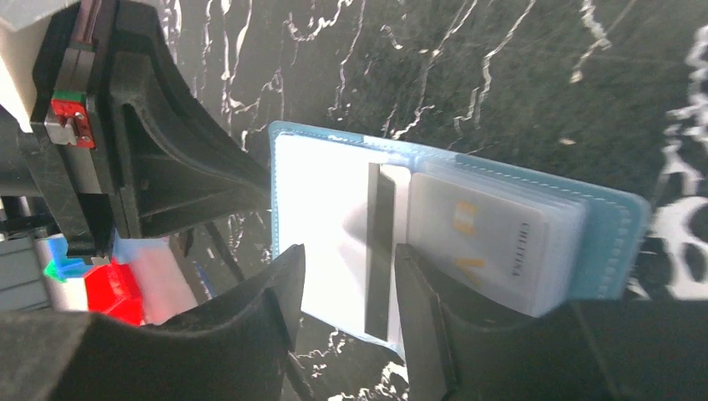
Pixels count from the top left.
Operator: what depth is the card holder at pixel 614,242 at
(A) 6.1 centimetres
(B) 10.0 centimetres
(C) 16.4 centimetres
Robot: B
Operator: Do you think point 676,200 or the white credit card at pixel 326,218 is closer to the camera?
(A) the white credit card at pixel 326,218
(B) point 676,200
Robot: B
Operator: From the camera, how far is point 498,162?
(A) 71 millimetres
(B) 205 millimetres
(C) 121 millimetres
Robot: C
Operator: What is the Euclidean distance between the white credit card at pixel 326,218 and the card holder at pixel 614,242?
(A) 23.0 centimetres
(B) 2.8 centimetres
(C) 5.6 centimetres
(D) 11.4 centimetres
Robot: D
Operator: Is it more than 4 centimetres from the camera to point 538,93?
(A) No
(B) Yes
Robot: B
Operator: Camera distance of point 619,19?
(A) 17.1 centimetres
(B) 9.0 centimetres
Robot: B
